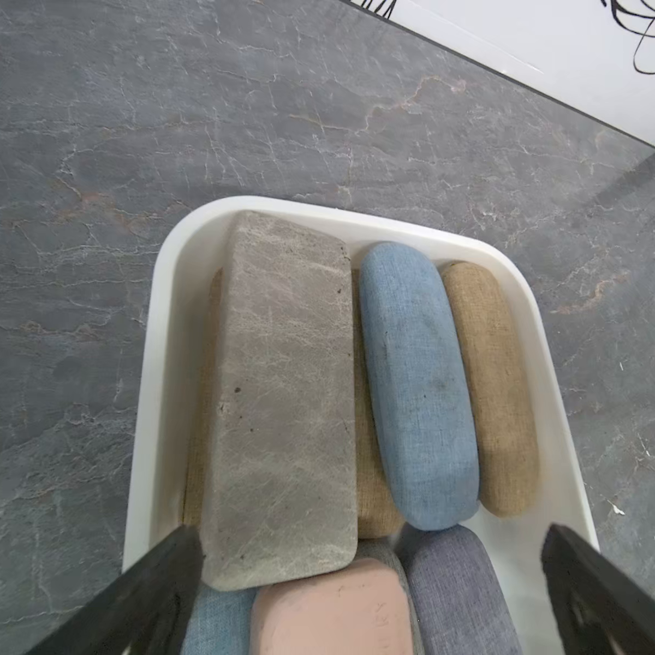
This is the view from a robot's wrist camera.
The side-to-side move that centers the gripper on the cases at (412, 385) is 21 mm right.
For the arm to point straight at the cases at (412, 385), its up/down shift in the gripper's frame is 28 mm down.
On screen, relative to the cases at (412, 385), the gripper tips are lower.
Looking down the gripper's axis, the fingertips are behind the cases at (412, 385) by 104 mm.
